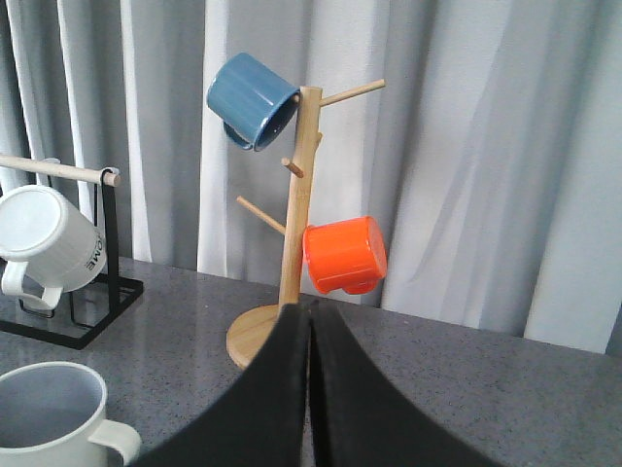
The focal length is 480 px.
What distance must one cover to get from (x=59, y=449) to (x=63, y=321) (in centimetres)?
28.9

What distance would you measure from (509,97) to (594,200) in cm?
15.0

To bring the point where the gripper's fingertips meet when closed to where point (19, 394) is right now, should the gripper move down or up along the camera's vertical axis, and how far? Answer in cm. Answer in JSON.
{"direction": "down", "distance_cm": 9.0}

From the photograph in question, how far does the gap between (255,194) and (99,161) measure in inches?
8.92

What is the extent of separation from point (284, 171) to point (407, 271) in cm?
21.3

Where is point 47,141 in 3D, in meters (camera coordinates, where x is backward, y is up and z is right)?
(-0.697, 0.116, -0.376)

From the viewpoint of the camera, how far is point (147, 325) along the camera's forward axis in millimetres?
564

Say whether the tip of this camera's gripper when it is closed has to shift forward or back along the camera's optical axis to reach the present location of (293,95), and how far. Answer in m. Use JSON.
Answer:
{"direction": "forward", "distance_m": 0.331}

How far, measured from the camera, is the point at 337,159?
0.58 m

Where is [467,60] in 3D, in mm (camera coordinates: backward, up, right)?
(-510, 171, 169)

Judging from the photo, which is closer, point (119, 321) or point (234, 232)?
point (119, 321)

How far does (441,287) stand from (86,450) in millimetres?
444

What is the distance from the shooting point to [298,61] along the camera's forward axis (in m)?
0.60

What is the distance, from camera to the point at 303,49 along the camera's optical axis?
59.3 centimetres

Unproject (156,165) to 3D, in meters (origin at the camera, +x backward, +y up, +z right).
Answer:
(-0.666, 0.078, -0.209)

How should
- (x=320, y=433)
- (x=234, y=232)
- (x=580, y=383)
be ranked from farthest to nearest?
(x=234, y=232) → (x=580, y=383) → (x=320, y=433)

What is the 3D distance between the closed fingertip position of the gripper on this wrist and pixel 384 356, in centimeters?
46.0

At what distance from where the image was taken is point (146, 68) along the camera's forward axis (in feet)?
2.02

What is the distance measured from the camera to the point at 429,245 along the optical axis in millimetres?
596

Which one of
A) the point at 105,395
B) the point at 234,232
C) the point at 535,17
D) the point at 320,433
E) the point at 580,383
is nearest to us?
the point at 320,433

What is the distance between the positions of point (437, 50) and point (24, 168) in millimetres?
468

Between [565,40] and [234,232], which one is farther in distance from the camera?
[234,232]

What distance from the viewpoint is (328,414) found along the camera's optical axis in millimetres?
69

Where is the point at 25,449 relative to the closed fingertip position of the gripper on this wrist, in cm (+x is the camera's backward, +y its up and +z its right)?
(-16.2, -9.9, -16.6)

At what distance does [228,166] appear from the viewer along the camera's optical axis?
2.095 feet

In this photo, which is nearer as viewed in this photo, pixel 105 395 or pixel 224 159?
pixel 105 395

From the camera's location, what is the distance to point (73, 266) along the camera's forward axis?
19.18 inches
